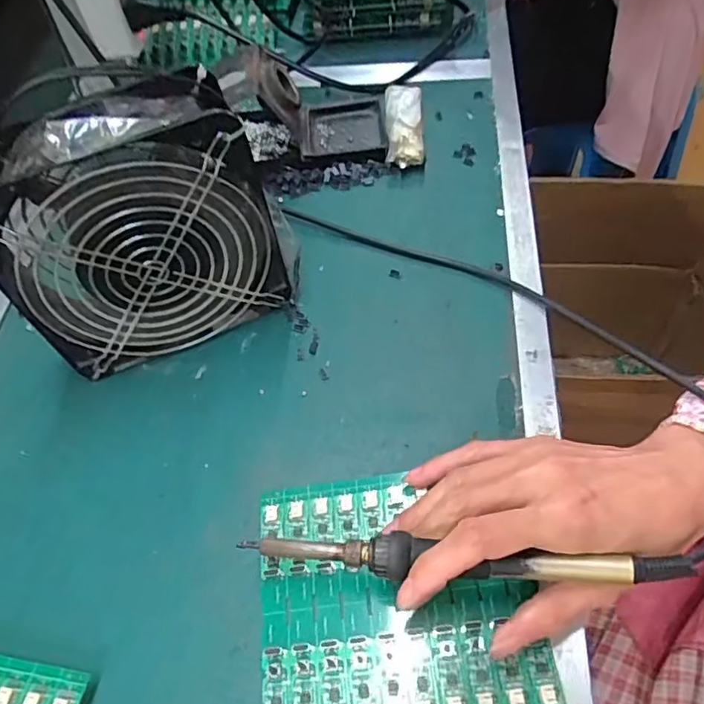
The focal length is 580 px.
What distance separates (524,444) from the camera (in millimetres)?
297

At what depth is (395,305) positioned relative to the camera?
40.4 centimetres

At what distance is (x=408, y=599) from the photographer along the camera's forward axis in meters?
0.25

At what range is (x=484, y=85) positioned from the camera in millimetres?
537

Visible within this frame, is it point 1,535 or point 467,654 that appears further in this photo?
point 1,535

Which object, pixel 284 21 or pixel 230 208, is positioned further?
pixel 284 21

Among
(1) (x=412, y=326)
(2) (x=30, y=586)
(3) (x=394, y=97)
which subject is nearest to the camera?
(2) (x=30, y=586)

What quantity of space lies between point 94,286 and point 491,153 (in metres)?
0.32

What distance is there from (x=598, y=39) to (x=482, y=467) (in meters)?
0.85

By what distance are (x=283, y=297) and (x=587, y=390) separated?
0.46 metres

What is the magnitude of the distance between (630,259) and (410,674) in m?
0.93

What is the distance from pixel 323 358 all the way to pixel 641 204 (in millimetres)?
733

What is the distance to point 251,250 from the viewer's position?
36.0 centimetres

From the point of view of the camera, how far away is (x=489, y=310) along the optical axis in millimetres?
392

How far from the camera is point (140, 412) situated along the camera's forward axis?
14.71 inches

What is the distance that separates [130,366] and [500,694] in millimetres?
296

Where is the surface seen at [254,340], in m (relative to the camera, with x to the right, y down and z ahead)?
(-0.066, -0.007, 0.398)

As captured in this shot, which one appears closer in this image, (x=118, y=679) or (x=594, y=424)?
(x=118, y=679)

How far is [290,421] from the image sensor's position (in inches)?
14.29

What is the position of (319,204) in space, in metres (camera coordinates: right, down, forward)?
(-0.025, -0.115, 0.464)

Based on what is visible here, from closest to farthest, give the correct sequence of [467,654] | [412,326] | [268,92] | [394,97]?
[467,654] → [412,326] → [268,92] → [394,97]

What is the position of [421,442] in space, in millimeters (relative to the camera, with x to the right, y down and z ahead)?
(42, 54, 343)

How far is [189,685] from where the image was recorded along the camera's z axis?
278mm
